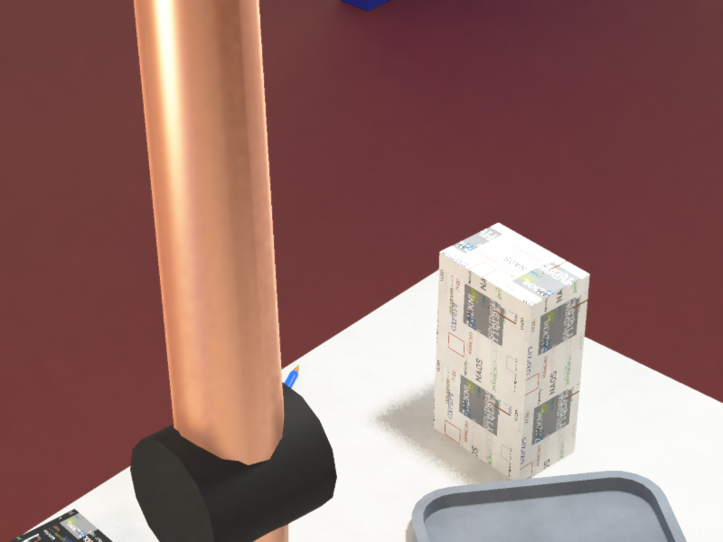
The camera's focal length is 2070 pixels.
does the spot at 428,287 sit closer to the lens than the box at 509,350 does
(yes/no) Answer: no
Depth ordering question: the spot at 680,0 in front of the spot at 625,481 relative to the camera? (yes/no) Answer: no
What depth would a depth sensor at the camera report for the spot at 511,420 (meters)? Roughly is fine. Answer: 1.5 metres
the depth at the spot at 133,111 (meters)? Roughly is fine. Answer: 3.5 metres
